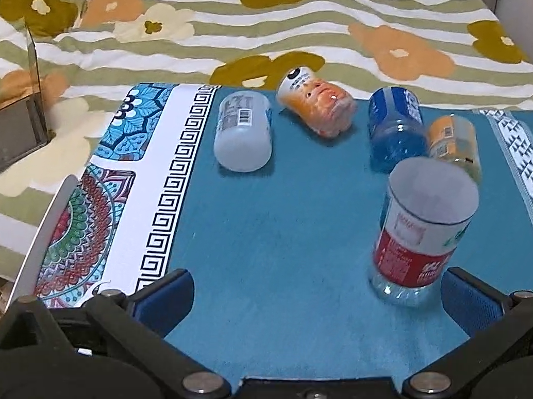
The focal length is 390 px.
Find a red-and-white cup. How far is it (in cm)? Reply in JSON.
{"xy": [432, 200], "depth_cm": 24.7}
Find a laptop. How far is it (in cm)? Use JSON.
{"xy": [11, 133], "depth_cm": 64.8}
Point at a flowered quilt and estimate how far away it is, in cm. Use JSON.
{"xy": [108, 30], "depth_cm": 96.2}
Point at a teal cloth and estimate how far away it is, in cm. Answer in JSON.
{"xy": [274, 244], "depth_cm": 36.3}
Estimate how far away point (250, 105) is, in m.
0.394
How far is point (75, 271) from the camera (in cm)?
30.4
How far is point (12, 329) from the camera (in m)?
0.068
